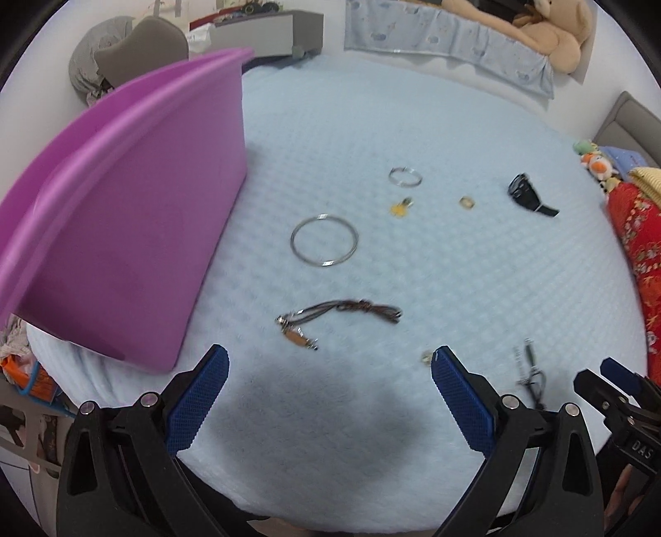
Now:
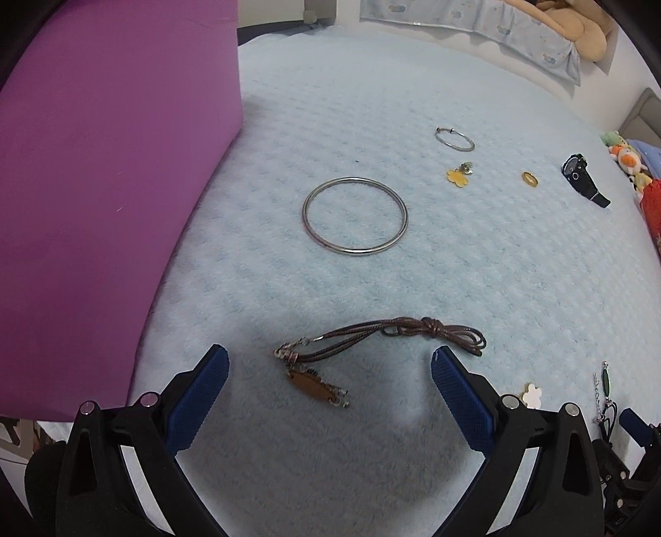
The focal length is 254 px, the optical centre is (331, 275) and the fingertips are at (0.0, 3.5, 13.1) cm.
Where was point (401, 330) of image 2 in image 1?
[348, 307]
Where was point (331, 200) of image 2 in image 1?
[309, 231]
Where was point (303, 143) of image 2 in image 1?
[290, 189]
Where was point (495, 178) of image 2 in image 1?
[433, 206]
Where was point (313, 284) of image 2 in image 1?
[297, 282]
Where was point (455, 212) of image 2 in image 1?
[392, 236]
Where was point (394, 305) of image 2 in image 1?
[345, 294]
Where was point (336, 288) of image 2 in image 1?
[311, 285]
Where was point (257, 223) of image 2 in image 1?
[262, 247]
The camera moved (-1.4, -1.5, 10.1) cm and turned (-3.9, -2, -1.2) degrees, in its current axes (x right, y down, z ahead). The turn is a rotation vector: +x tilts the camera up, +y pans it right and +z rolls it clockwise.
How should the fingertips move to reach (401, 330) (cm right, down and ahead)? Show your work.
Same point in image 1: (348, 307)
Lens distortion: small
Without the rotation = (348, 307) rotated by (3.9, 2, 1.2) degrees = (356, 290)
Shift in x = 356 - 401 = -45 px
Pixels from centre = 356 - 331 = 25 px
Depth = (focal length · move right - pixels from centre · move ahead) / shift = (254 · (-1.4) - 25 · 10.1) / (-45) = (-355.6 - 252.5) / (-45) = -608.1 / (-45) = 13.5 cm
Right of the camera ≈ 3.9 cm
Down from the camera ≈ 3.0 cm
From the fingertips = (right, down, depth) - fingertips = (3.9, 3.0, 13.5) - (0.0, 3.5, 13.1) = (3.9, -0.5, 0.4) cm
Would the fingertips close on that exact spot? maybe
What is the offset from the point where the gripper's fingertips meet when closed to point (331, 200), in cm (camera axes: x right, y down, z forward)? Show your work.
Same point in image 1: (309, 231)
Lens distortion: too large to triangulate
Depth ≈ 17.3 cm
Right of the camera ≈ 0.0 cm
Down from the camera ≈ -5.3 cm
From the fingertips = (right, down, depth) - fingertips = (0.0, -5.3, 17.3) - (0.0, 3.5, 13.1) = (0.0, -8.8, 4.2) cm
Would the fingertips close on that exact spot? no
